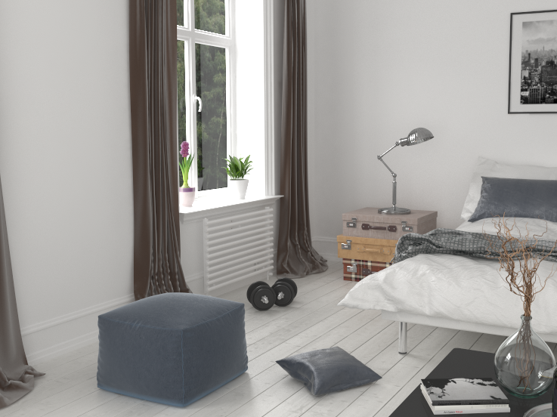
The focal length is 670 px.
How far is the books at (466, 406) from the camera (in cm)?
230.2
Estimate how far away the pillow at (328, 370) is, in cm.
332.4
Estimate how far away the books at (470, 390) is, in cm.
230.8
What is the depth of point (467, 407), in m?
2.296
